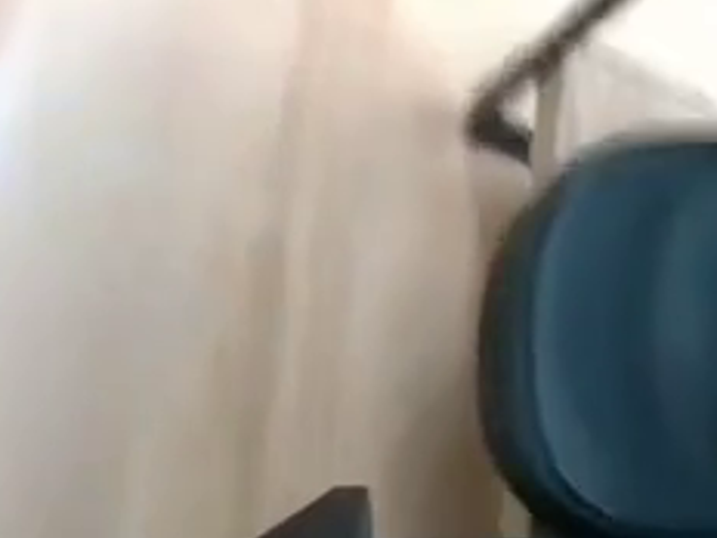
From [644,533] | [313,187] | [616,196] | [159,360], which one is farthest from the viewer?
[313,187]

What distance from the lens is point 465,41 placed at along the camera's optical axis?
287 mm

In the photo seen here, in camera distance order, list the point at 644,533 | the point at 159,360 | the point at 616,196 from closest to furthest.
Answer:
the point at 644,533
the point at 616,196
the point at 159,360

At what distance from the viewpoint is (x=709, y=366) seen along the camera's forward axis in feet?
0.59

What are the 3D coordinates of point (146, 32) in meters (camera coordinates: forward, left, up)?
(0.246, 0.047, 0.054)

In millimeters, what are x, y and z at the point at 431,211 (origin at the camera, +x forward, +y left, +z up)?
(263, -20, 15)

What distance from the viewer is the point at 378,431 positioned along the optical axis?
9.35 inches

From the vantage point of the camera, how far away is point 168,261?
0.23m

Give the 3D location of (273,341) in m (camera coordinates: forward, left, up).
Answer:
(0.234, 0.018, -0.017)

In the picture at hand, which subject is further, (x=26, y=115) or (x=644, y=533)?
(x=26, y=115)

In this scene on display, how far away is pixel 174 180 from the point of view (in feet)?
0.78

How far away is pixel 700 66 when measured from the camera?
326 millimetres

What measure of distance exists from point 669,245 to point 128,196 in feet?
0.39

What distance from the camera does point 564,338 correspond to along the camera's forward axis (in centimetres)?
17.9

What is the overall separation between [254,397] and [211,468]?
0.02 m

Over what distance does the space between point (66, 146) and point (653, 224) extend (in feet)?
0.41

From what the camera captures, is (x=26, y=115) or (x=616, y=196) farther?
(x=26, y=115)

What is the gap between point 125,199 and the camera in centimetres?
23.1

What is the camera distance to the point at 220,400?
0.23m

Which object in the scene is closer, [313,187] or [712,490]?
[712,490]

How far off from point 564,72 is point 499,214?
4.5 centimetres

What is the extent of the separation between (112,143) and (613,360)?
0.12m

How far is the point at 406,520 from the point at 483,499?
2.2cm
